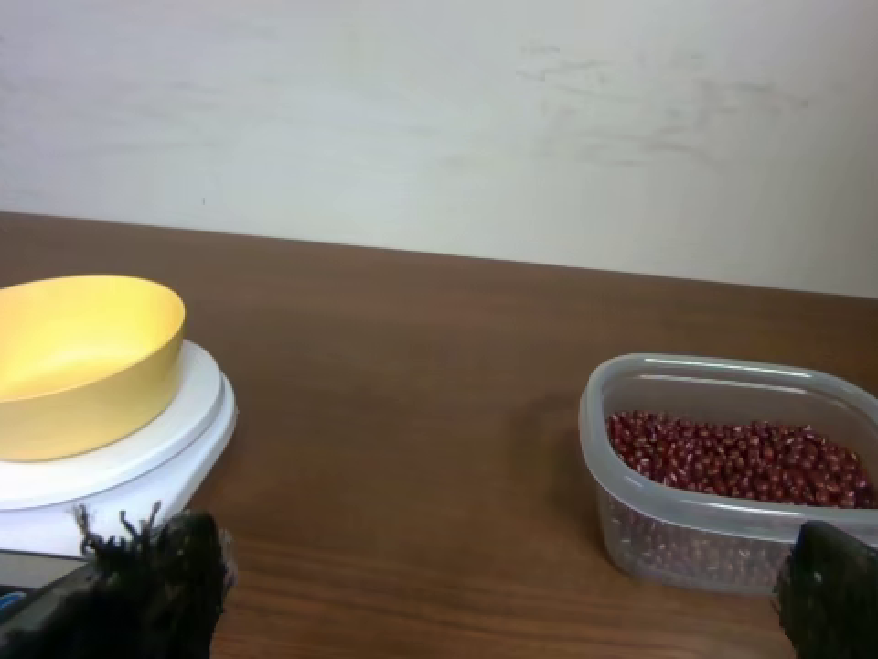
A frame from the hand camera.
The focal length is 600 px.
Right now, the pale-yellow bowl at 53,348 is 35.5 cm from the gripper tips.
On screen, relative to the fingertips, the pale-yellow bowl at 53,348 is higher.
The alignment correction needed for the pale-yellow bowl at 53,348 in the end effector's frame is 26.2 cm to the left and 7.9 cm down.
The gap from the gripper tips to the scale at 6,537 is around 28.2 cm.
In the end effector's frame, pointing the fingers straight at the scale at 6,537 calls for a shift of 22.3 cm to the left and 12.0 cm down.
